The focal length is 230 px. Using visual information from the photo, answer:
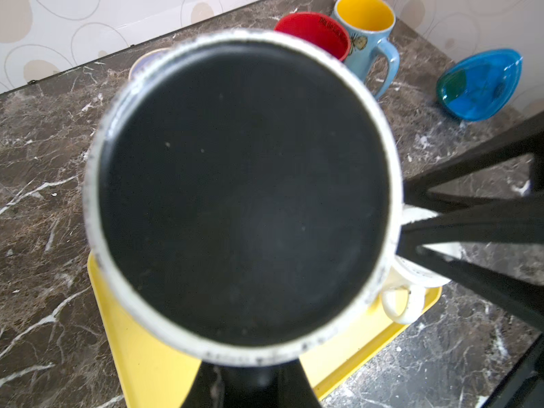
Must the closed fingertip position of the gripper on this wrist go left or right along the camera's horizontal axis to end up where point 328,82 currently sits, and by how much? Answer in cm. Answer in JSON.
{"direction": "right", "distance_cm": 2.5}

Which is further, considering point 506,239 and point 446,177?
point 446,177

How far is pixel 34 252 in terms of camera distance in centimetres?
26.2

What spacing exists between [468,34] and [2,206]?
890mm

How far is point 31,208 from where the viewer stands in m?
0.281

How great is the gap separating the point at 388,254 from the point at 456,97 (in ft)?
1.627

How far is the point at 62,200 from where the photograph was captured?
0.292 metres

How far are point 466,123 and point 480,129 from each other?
0.025 m

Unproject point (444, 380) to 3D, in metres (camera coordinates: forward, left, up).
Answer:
(0.280, -0.194, -0.188)

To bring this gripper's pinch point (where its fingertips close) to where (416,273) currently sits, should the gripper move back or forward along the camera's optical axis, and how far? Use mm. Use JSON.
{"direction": "forward", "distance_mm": 140}

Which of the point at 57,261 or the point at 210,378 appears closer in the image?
the point at 210,378

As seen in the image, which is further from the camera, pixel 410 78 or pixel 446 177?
pixel 410 78

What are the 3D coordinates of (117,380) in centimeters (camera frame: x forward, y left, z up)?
(23.0, 16.7, -17.9)

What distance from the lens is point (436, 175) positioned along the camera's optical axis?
149mm

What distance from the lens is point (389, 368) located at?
10.85 inches

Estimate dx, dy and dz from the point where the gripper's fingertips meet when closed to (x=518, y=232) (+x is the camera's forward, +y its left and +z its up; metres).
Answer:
(0.002, -0.102, 0.041)

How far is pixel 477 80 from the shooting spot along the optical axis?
1.301 ft

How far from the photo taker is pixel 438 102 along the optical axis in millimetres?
453

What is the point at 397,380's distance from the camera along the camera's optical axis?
0.272m

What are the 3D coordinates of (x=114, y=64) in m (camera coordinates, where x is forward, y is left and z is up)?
(0.394, 0.293, 0.242)

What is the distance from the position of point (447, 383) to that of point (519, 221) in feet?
0.920

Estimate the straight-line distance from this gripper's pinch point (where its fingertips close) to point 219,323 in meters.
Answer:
0.051

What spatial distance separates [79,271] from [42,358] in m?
0.090

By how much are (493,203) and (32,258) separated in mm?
430

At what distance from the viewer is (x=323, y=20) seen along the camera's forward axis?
329 mm

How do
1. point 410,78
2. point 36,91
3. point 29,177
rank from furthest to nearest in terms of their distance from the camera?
point 410,78 → point 36,91 → point 29,177

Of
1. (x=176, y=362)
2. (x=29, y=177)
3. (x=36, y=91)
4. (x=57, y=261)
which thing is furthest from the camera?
(x=36, y=91)
